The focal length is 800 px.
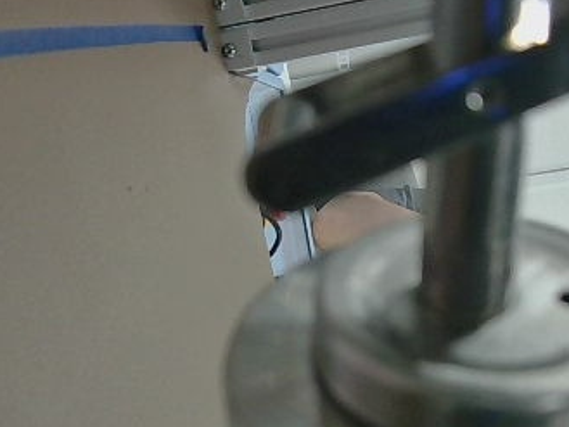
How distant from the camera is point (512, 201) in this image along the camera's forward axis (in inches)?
5.09

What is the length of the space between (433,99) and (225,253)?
412 millimetres

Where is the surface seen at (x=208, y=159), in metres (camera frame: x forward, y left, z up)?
(0.523, 0.049, 0.034)

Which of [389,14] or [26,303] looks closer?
[26,303]

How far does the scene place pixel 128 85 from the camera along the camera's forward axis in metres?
0.422

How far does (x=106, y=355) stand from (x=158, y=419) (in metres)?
0.058

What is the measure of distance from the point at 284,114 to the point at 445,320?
0.142 feet

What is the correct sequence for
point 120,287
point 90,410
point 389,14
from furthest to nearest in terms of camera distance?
point 389,14, point 120,287, point 90,410

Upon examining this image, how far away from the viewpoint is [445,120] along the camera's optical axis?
12.0 cm

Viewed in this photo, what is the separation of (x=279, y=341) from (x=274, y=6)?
43.7cm

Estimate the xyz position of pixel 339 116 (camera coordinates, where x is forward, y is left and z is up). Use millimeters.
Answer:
(123, -9, 15)

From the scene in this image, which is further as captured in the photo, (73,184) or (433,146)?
(73,184)

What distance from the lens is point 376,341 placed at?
128 millimetres

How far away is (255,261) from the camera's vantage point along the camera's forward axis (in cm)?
58.7

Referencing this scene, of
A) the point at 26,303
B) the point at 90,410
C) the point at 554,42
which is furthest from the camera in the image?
the point at 90,410

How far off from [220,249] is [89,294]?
177 millimetres

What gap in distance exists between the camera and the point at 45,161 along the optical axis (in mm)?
331

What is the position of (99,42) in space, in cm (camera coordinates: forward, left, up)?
(39.6, 8.8, 8.2)

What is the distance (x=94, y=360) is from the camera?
0.341 metres

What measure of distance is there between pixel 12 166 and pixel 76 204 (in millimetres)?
46

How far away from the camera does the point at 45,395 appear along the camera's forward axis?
30.4 cm

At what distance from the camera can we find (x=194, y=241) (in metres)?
0.476

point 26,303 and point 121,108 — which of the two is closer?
point 26,303
